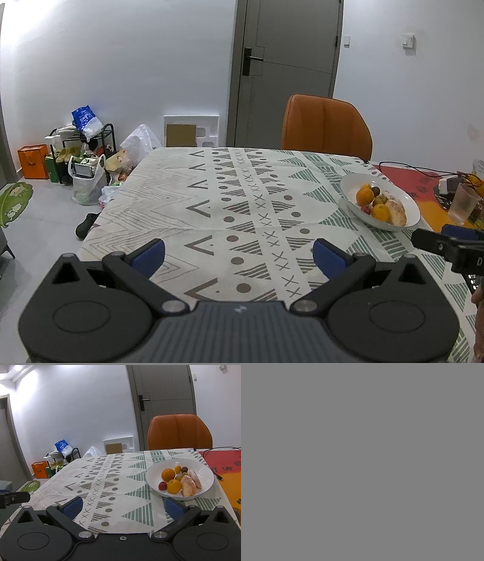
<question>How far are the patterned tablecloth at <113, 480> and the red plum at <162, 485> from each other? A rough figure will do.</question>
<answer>7 inches</answer>
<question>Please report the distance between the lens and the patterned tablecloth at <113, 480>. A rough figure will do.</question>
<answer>17 inches</answer>
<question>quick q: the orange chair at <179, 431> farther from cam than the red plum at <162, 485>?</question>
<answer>yep</answer>
